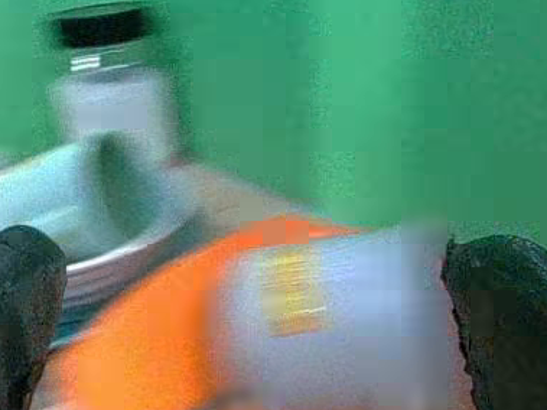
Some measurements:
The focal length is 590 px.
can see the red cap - No.
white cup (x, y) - (339, 321)
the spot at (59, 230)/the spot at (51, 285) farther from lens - The spot at (59, 230).
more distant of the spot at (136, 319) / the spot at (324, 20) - The spot at (324, 20).
